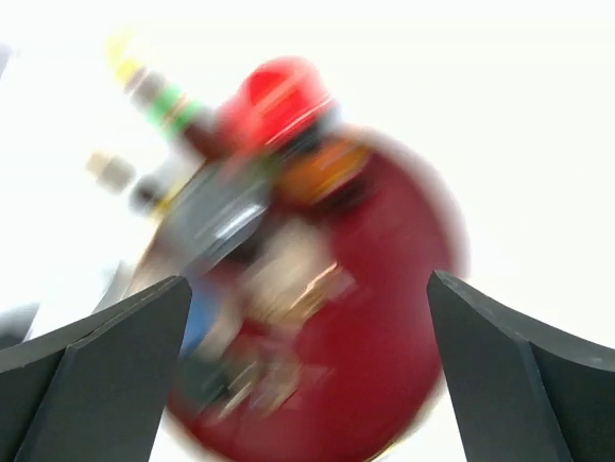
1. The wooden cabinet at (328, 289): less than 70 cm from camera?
can't see any wooden cabinet
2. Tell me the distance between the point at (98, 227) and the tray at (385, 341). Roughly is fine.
36 cm
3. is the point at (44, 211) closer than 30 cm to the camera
nope
